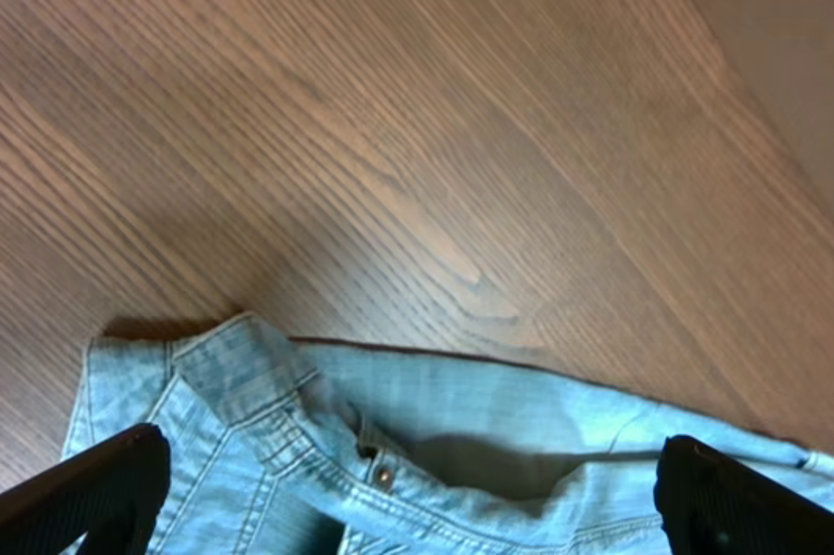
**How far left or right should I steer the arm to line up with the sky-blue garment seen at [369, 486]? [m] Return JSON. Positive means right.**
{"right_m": -0.026}

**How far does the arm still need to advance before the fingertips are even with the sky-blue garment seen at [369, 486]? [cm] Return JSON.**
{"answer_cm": 12.7}

